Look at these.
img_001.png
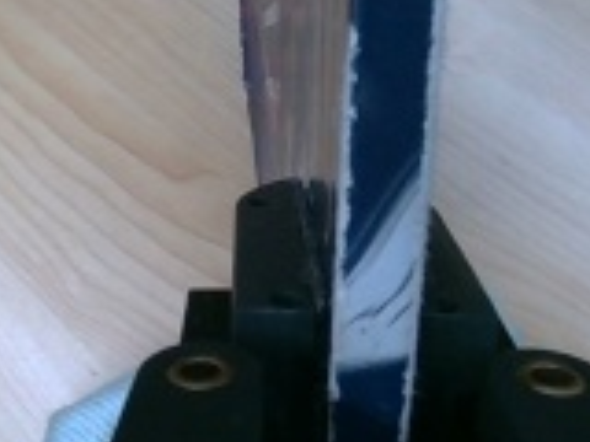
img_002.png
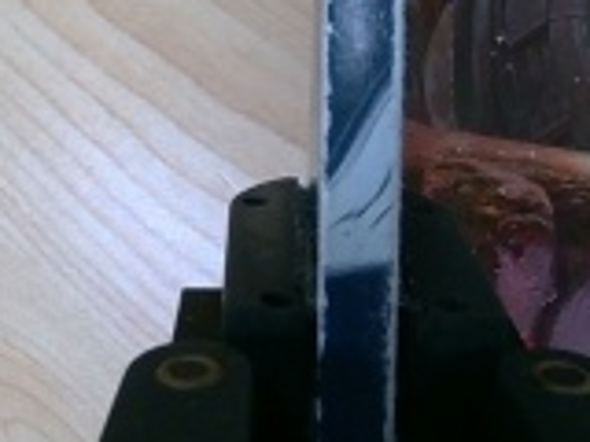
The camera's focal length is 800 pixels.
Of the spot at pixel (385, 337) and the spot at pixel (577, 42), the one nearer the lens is the spot at pixel (385, 337).
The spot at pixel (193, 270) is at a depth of 21 centimetres.
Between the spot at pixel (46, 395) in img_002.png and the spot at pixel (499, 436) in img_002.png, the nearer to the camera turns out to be the spot at pixel (499, 436) in img_002.png.
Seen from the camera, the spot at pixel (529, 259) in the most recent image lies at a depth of 17 centimetres.
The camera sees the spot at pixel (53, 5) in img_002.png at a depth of 22 centimetres.
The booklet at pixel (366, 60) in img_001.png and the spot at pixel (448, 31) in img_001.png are 27 centimetres apart.
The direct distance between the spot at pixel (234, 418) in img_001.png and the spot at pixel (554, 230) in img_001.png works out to 25 centimetres.
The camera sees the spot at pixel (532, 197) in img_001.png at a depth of 30 centimetres.
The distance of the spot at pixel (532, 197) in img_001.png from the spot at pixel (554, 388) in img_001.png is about 23 centimetres.
